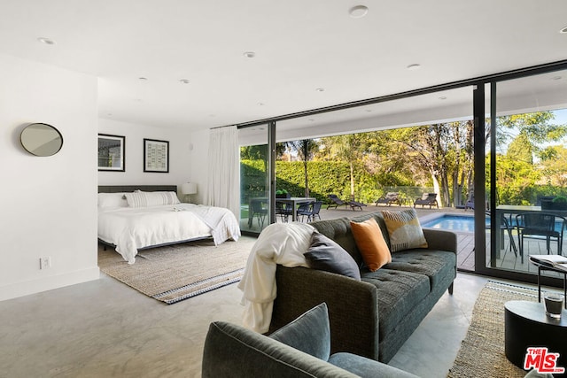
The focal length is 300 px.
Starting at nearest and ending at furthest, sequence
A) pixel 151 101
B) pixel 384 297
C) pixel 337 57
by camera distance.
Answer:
pixel 384 297 < pixel 337 57 < pixel 151 101

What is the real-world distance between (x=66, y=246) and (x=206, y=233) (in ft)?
7.28

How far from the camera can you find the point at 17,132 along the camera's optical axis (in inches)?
124

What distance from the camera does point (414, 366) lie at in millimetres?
1910

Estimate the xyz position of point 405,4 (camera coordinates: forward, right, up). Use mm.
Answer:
(2211, 899, 1361)

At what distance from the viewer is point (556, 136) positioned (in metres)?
3.29

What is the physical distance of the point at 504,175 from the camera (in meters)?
3.56

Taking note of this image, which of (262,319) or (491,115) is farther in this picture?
(491,115)

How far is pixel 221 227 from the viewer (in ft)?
18.4

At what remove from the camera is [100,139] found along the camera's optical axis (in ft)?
19.8

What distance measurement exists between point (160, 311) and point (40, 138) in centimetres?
232

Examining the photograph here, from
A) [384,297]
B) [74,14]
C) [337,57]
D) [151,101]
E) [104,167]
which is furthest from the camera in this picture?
[104,167]

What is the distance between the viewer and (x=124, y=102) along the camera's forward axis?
490cm

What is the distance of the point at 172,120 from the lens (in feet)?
20.9

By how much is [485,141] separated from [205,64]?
344 centimetres

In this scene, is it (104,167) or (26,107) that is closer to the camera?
(26,107)

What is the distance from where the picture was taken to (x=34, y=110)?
10.7 ft

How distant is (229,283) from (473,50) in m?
3.54

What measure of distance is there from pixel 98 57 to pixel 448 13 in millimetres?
3344

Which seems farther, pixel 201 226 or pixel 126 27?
pixel 201 226

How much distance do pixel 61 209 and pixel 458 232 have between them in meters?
7.35

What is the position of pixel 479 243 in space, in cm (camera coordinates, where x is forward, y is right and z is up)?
(372, 244, -68)

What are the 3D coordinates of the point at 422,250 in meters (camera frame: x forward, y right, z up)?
(2.99, 1.38, -0.62)
